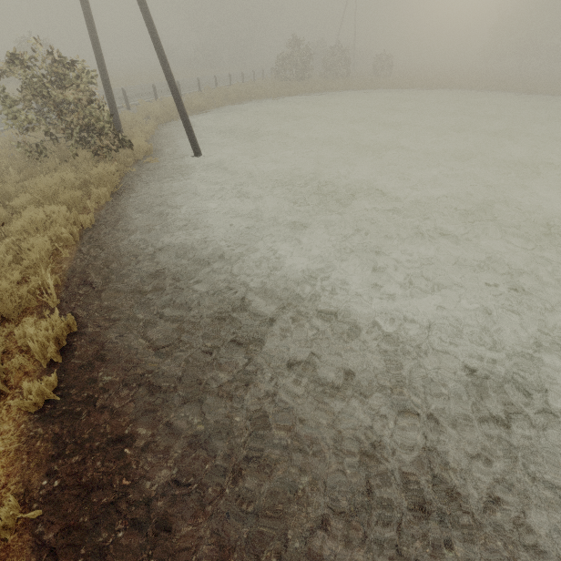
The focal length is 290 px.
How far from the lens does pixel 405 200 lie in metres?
8.10

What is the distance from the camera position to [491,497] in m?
2.70

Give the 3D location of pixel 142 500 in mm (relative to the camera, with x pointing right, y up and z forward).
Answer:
(-1216, -1934, 2585)

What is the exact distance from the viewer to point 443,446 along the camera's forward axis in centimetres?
303

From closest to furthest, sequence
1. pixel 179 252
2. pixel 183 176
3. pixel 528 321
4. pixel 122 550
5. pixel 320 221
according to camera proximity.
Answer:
1. pixel 122 550
2. pixel 528 321
3. pixel 179 252
4. pixel 320 221
5. pixel 183 176

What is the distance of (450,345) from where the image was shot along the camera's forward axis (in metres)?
4.10

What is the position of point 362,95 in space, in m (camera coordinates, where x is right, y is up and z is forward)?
(7.12, 16.05, 25.04)

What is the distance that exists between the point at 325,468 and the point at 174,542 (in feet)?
4.60

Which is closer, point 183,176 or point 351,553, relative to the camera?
point 351,553

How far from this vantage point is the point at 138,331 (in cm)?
411

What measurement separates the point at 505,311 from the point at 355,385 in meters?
3.06

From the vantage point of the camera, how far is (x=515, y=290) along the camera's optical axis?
5.16m

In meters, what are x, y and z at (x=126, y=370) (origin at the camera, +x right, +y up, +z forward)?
(-1.91, -1.10, 3.60)

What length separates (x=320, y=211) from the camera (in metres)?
7.40

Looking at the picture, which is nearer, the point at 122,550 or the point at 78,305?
the point at 122,550

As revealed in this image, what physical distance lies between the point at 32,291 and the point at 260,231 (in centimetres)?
413

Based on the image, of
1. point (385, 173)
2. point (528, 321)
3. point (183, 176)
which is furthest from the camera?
point (385, 173)

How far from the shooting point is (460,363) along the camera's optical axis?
3.86 meters

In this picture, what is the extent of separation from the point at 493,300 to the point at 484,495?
3.23 metres

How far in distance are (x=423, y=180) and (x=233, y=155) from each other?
673 cm
